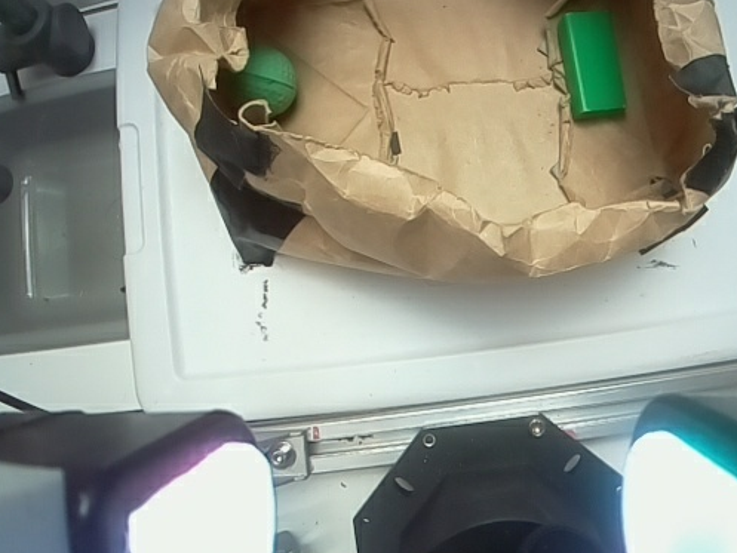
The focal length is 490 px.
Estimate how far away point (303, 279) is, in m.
0.289
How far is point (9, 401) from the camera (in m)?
0.284
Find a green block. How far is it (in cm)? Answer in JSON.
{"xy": [586, 31], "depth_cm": 28.4}
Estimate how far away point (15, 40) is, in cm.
27.2
